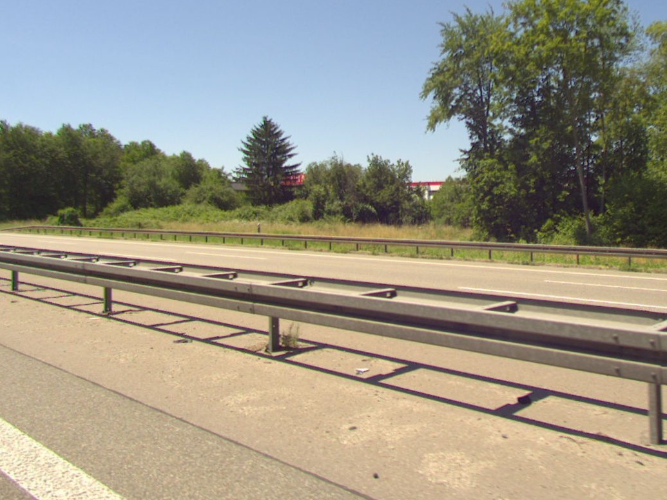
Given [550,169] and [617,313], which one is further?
[550,169]

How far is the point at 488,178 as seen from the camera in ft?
142

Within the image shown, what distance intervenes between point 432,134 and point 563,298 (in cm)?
3938

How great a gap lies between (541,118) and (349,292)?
38.4 metres

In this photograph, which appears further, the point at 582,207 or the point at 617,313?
the point at 582,207

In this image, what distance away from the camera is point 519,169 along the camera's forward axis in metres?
45.7

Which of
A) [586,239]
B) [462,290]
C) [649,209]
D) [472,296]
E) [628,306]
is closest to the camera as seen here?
[628,306]

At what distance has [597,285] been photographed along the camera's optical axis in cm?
1533

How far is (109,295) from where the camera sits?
12142mm

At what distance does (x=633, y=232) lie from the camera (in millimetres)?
37153

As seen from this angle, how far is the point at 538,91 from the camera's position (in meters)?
48.6

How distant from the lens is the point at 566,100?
3982 cm

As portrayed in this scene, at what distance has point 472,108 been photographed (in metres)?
46.6

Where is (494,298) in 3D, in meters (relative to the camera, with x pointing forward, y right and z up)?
(11.70, 3.00, -0.86)

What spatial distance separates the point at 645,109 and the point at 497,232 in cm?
2615

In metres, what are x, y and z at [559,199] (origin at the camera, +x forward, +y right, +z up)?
(44.00, 16.11, 3.43)

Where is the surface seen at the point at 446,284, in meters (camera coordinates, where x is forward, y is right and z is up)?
(15.18, 2.75, -0.79)

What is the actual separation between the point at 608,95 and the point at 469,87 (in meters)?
11.7

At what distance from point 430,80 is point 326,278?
35.1 m

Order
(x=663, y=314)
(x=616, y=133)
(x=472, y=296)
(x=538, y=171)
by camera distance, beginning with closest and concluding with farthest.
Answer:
1. (x=663, y=314)
2. (x=472, y=296)
3. (x=538, y=171)
4. (x=616, y=133)

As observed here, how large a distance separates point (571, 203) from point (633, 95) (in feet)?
54.6

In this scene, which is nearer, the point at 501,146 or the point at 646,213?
the point at 646,213

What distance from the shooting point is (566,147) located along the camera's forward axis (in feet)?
155
